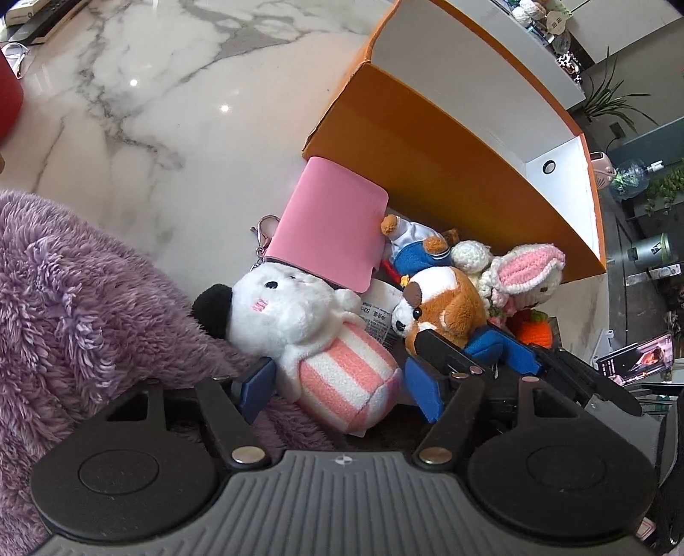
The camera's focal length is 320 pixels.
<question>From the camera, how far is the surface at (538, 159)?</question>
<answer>roughly 37.7 centimetres</answer>
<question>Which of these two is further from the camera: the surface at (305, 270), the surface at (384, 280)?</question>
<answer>the surface at (384, 280)</answer>
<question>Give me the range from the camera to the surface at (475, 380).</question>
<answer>roughly 9.5 centimetres</answer>
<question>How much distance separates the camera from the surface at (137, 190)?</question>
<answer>roughly 19.3 centimetres</answer>
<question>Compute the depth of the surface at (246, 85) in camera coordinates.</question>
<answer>roughly 24.3 centimetres</answer>
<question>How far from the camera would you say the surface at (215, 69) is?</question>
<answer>roughly 23.3 centimetres</answer>
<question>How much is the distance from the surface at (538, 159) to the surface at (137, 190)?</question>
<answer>roughly 48.9 centimetres</answer>
